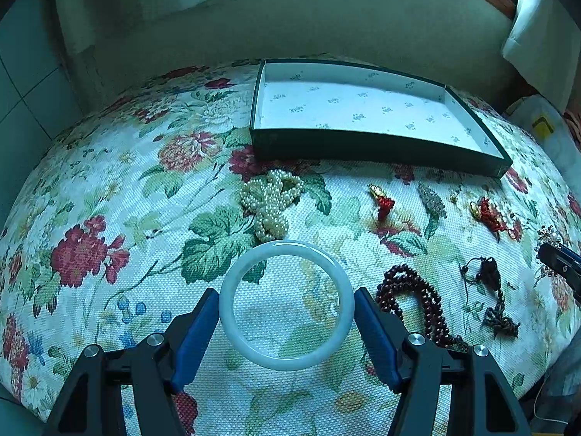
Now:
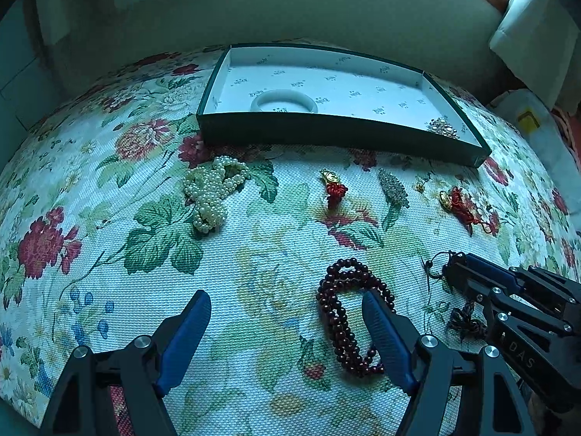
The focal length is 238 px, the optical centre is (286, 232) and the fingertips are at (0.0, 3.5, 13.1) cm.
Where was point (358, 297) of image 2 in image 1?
[409, 300]
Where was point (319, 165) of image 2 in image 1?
[365, 180]
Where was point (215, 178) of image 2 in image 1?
[274, 191]
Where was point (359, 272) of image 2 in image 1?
[410, 276]
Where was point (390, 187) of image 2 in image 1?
[429, 199]
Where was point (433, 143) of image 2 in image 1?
[461, 156]
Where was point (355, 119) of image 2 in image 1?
[393, 136]
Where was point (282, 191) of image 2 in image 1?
[335, 204]
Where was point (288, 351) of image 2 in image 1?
[351, 351]
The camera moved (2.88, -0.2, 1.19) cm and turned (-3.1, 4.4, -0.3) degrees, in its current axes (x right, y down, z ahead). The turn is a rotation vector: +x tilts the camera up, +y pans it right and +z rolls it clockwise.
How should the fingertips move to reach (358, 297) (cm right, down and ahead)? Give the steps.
Same point in image 1: (409, 300)
Lens distortion: too large to triangulate
Depth: about 14.4 cm
Right of the camera: about 4.6 cm
Down from the camera: about 4.2 cm
Offset = (right, down, depth) - fingertips = (4.6, 4.2, 14.4) - (0.0, 3.5, 13.1) = (4.6, 0.7, 1.3) cm
Would closing now pinch that exact spot? maybe
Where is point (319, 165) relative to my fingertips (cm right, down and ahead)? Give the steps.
Same point in image 1: (365, 180)
Lens distortion: too large to triangulate
Depth: about 19.6 cm
Right of the camera: about 2.7 cm
Down from the camera: about -5.7 cm
Offset = (right, down, depth) - fingertips = (2.7, -5.7, 19.6) - (0.0, 3.5, 13.1) = (2.7, -9.2, 6.5) cm
Would closing now pinch that exact spot? no
